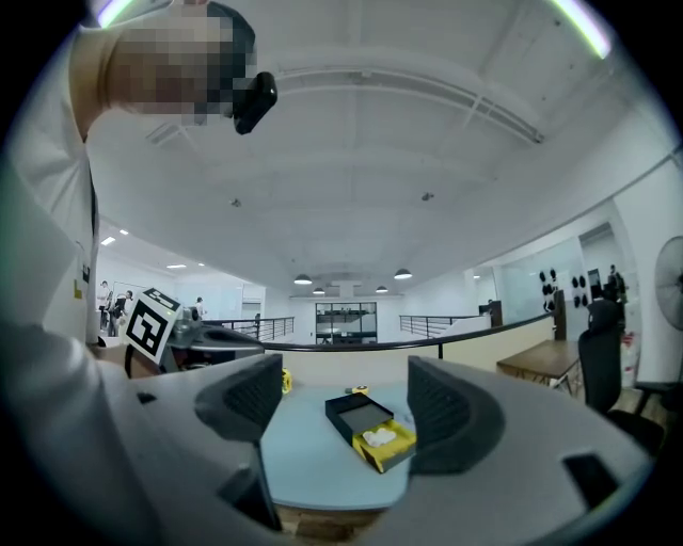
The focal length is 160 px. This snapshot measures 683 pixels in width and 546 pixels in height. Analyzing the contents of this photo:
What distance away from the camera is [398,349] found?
3.431 ft

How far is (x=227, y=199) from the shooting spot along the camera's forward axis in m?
2.92

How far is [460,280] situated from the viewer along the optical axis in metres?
4.03

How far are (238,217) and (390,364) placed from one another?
13.724 ft

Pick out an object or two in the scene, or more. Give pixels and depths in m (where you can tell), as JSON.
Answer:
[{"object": "yellow box", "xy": [390, 445]}, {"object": "black lid", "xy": [354, 413], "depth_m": 0.577}]

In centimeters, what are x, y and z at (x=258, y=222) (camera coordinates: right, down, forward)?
(-217.4, -138.4, 383.6)

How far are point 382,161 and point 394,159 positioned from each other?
0.658ft

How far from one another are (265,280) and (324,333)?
397.7cm

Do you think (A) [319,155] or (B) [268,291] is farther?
(B) [268,291]

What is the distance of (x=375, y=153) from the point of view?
219.3cm

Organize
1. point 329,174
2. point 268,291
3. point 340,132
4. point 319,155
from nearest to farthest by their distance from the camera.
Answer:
1. point 340,132
2. point 319,155
3. point 329,174
4. point 268,291

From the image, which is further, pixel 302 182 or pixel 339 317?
pixel 339 317

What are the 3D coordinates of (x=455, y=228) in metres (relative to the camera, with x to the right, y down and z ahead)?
(2.902, -1.195, 3.566)

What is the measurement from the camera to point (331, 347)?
107.1 centimetres

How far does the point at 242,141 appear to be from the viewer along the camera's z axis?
5.787 ft

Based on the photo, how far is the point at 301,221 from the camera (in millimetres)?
3958

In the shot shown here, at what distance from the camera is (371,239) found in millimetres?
4897

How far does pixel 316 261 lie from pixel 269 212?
3.08 meters
